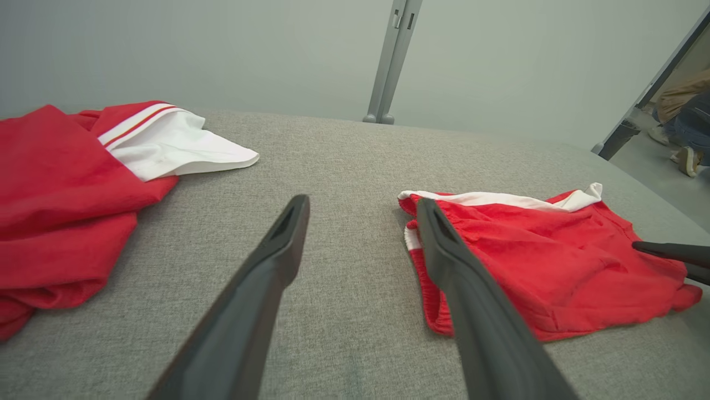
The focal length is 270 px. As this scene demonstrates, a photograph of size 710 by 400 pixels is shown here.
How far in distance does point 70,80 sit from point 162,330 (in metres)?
0.70

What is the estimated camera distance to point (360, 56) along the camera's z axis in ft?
2.10

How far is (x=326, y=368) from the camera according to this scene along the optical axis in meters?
0.16

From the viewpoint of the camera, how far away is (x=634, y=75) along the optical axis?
0.83m

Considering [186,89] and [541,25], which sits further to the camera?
[541,25]

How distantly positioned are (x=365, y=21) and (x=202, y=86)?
400mm

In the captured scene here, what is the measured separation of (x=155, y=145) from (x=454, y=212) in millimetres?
267

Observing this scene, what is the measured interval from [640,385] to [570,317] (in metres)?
0.08

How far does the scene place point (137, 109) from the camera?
0.805ft

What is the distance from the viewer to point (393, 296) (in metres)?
0.20

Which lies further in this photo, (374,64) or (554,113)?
(554,113)

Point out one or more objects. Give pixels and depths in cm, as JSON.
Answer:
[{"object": "shirt", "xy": [61, 184], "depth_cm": 16.9}, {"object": "garment", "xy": [544, 261], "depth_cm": 22.0}, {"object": "metal post", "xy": [386, 59], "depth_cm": 66.0}]

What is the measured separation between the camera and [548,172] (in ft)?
1.33

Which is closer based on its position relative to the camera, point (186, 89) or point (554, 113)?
point (186, 89)

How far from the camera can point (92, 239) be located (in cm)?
15.4

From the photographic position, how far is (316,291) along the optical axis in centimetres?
18.8

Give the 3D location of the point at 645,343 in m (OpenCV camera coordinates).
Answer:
(0.252, 0.132, 0.215)

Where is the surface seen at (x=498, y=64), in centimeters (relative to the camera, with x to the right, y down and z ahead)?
(39.7, -34.7, 72.9)
